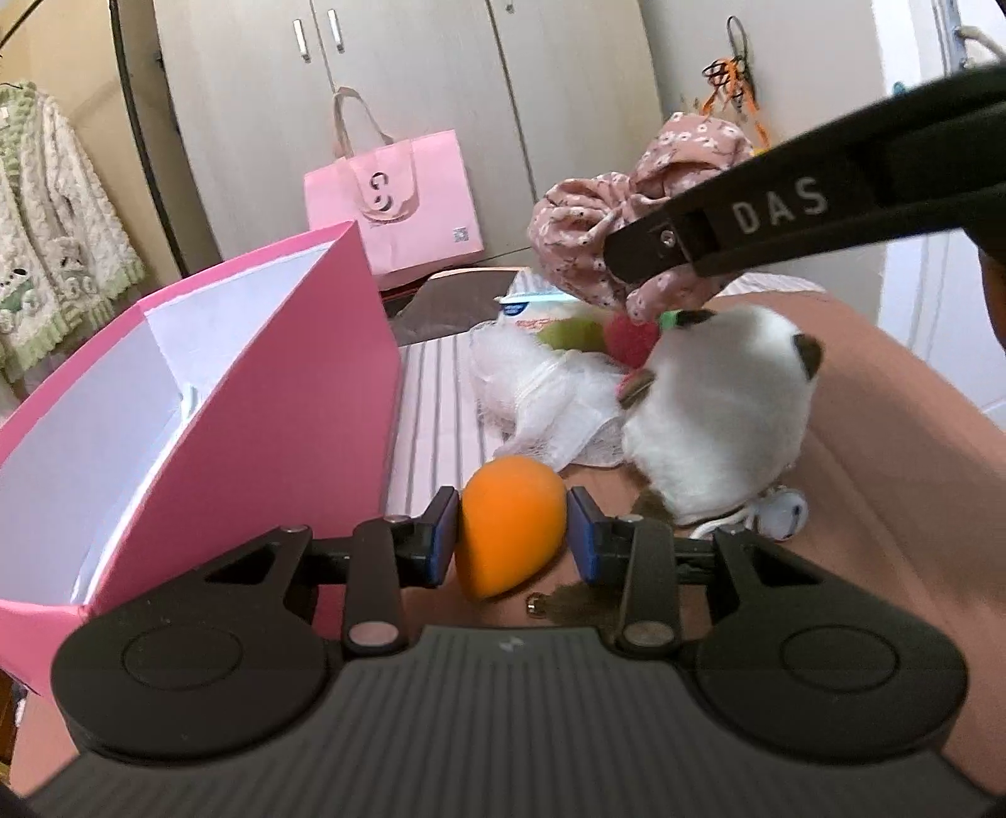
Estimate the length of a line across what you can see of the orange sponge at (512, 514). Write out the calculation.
True size ≈ 4.6 cm
Edges: (505, 591), (518, 456)
Apparent size = √((518 - 505)² + (591 - 456)²) = 136 px
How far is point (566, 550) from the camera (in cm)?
17.5
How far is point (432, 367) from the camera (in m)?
0.33
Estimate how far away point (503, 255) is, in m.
1.03
